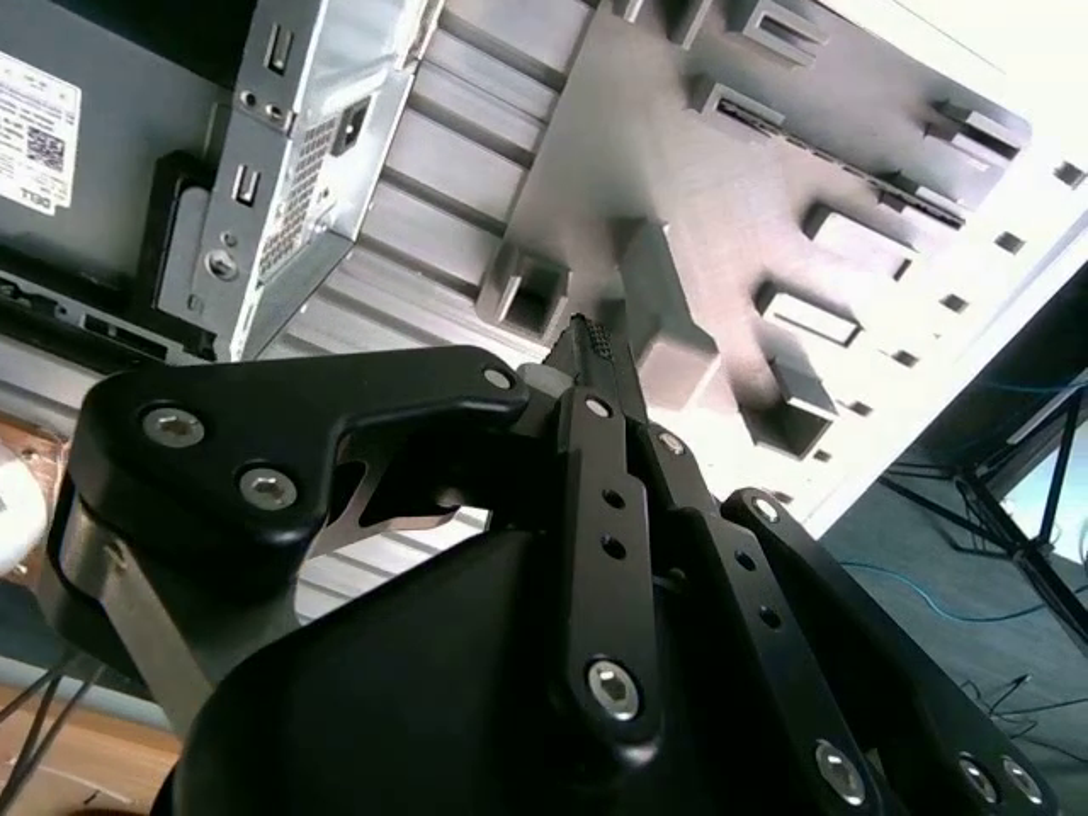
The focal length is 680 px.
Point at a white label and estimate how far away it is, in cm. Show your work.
Pixel: (39, 102)
Edge pixels: (40, 70), (40, 211)
Size in pixels = 211 − 70 = 141 px
Physical size ≈ 4.1 cm
Depth = focal length × physical size ÷ size in pixels = 680 × 4.1 ÷ 141 = 19.8 cm
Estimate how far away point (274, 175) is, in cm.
18.4
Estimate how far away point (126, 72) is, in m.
0.184
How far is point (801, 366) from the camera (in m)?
0.392
